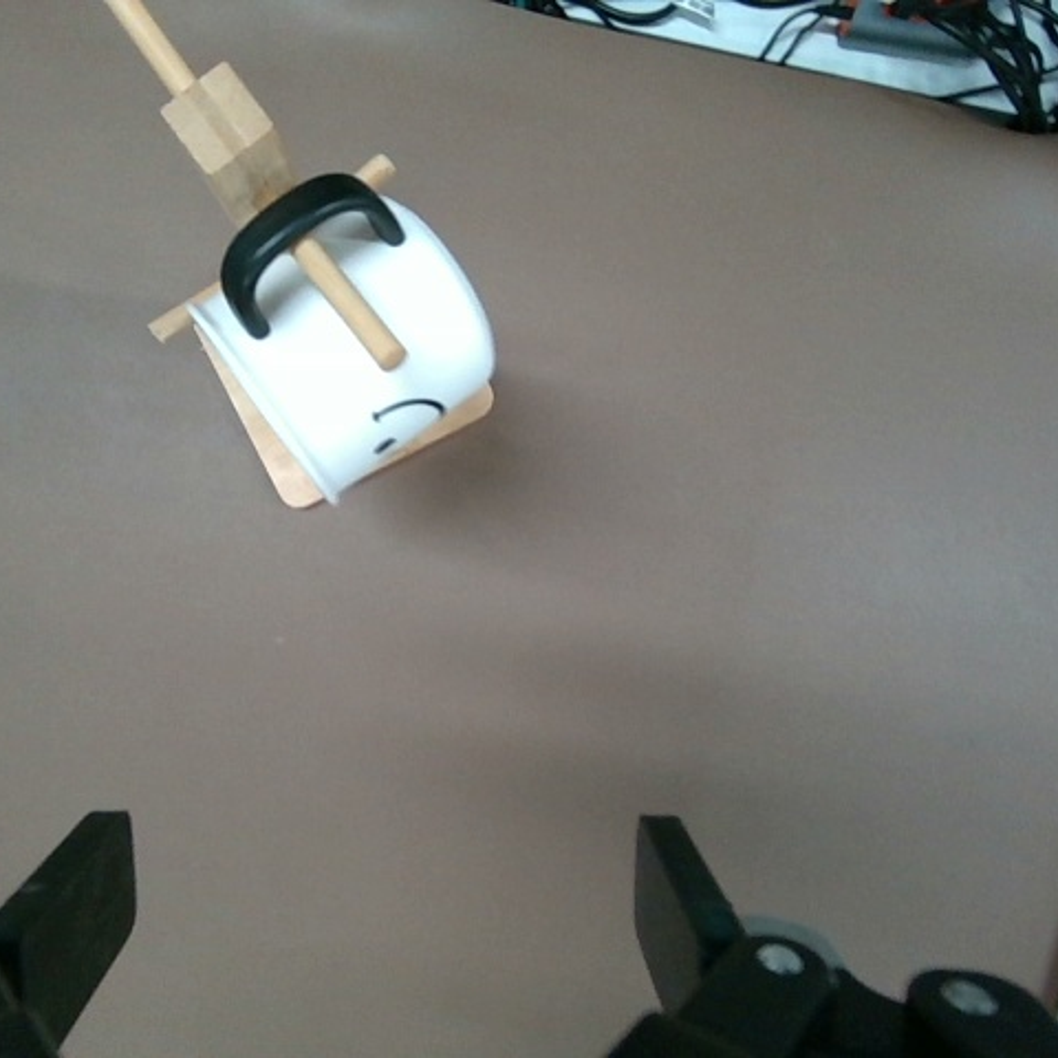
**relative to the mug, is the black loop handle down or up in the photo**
Up

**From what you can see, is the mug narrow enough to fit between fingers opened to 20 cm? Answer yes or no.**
Yes

